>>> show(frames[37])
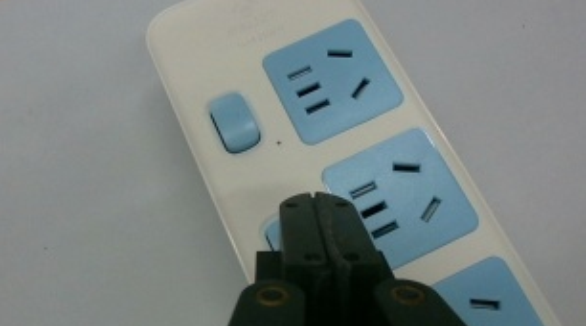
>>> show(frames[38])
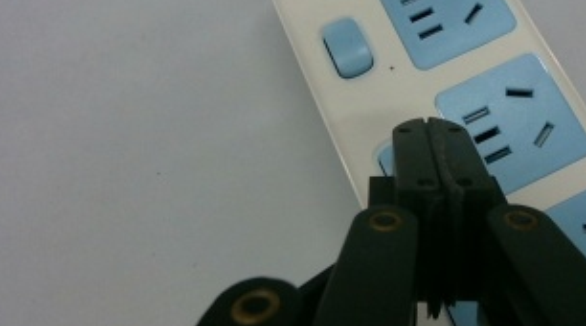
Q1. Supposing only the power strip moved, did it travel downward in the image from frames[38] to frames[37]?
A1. yes

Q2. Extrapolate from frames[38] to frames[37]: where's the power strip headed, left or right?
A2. left

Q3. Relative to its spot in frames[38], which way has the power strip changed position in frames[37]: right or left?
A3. left

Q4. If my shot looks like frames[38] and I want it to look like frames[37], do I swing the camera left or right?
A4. right

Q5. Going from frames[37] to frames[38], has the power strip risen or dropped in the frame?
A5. risen

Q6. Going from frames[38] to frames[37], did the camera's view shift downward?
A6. no

